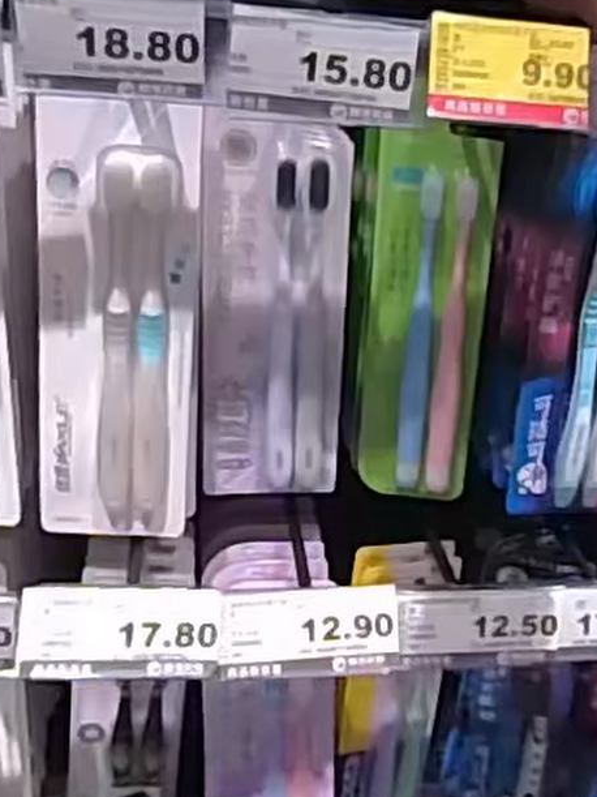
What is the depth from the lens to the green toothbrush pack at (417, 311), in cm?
56.4
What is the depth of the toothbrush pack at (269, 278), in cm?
53.7
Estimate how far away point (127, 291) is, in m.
0.486
